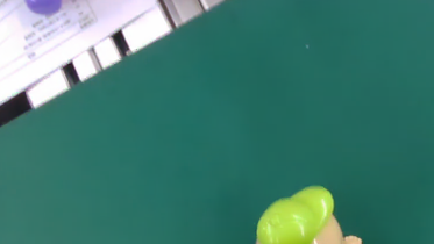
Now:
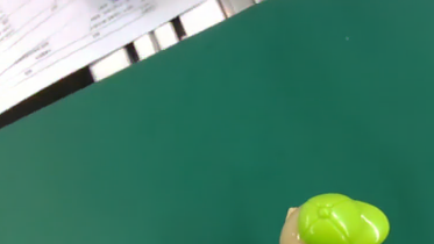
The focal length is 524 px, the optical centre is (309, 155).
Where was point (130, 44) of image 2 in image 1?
[69, 64]
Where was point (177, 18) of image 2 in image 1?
[119, 31]
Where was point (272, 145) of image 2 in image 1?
[231, 169]
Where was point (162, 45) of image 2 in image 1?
[103, 63]
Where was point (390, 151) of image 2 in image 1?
[362, 169]
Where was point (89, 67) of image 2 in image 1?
[25, 93]
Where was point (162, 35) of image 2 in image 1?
[103, 52]
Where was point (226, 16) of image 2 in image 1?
[173, 26]
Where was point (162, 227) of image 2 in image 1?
out of view
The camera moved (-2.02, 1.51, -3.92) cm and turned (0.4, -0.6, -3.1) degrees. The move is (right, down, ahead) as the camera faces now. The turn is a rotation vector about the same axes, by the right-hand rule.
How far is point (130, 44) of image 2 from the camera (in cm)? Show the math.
Match in image 1: (69, 64)
Lens distortion: small
With the camera's turn undone = (69, 64) rotated by (-0.4, 0.6, 3.1) degrees = (81, 56)
Parallax in x = 81 - 130 = -49 px
Pixels from centre = 81 - 309 = -228 px
Depth = (focal length * move right - pixels from centre * move ahead) / parallax = (524 * (-2.02) - (-228) * (-3.92)) / (-49) = (-1058.48 - 893.76) / (-49) = -1952.24 / (-49) = 39.8 cm
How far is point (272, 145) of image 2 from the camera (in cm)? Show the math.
Match in image 1: (231, 169)
Lens distortion: small
With the camera's turn undone = (231, 169) rotated by (-0.4, 0.6, 3.1) degrees = (236, 169)
Parallax in x = 236 - 272 = -36 px
Pixels from centre = 236 - 309 = -73 px
Depth = (focal length * move right - pixels from centre * move ahead) / parallax = (524 * (-2.02) - (-73) * (-3.92)) / (-36) = (-1058.48 - 286.16) / (-36) = -1344.64 / (-36) = 37.4 cm
